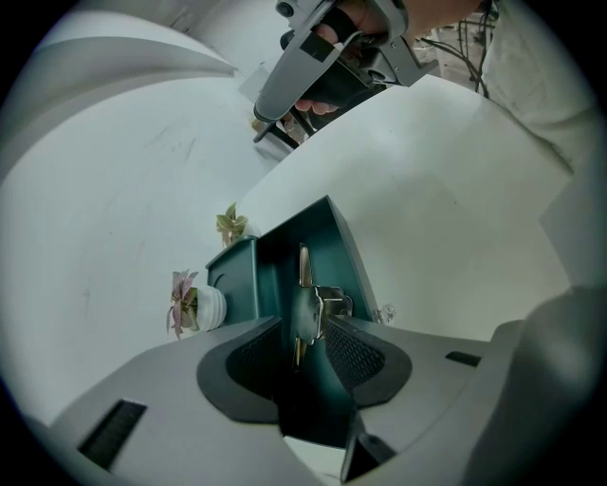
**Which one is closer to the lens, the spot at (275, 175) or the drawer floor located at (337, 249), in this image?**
The closer one is the drawer floor located at (337, 249).

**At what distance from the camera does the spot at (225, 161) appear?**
Its depth is about 44.3 cm.

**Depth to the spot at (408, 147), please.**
The spot at (408, 147) sits about 15.3 cm away.

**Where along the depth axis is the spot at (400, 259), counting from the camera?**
It's 13.4 cm away.

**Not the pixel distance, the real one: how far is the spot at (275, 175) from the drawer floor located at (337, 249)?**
Somewhere around 25.7 cm.

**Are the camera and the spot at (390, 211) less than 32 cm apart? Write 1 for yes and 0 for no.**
1

